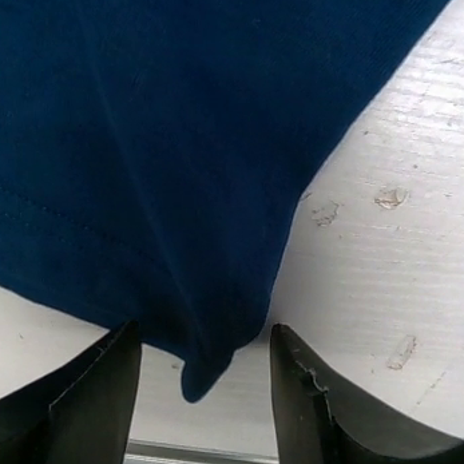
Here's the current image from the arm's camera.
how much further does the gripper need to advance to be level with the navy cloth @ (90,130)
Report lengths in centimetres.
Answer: 2.0 cm
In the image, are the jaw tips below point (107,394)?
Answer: no
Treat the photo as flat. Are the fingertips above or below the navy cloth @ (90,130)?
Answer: below
